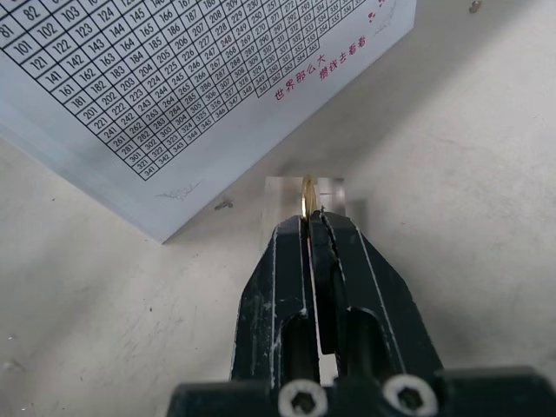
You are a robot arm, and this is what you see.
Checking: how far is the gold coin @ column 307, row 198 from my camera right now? Roughly 104 mm
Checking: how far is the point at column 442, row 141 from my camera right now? Roughly 129 mm
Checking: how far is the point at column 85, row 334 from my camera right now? Roughly 124 mm
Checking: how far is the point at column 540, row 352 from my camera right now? Roughly 93 mm
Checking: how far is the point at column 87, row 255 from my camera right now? Roughly 140 mm
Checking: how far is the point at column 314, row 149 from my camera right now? Roughly 140 mm
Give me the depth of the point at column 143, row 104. Roughly 100 mm
